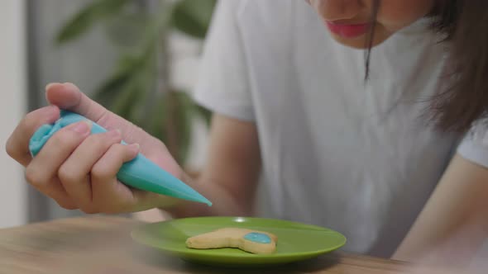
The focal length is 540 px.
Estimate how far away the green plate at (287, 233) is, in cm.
50.7
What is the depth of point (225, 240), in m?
0.468
